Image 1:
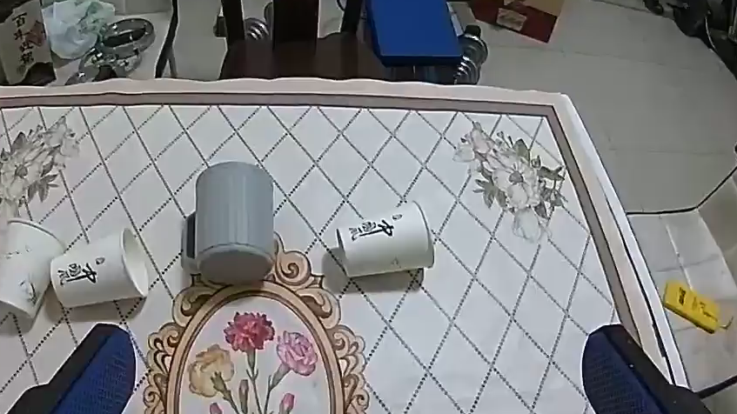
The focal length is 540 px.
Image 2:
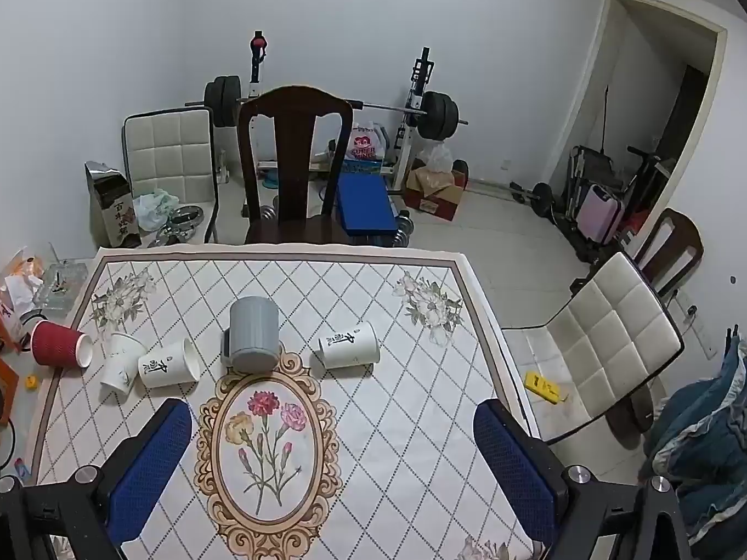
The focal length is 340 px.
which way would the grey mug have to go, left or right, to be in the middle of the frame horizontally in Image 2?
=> right
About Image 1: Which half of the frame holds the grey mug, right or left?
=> left
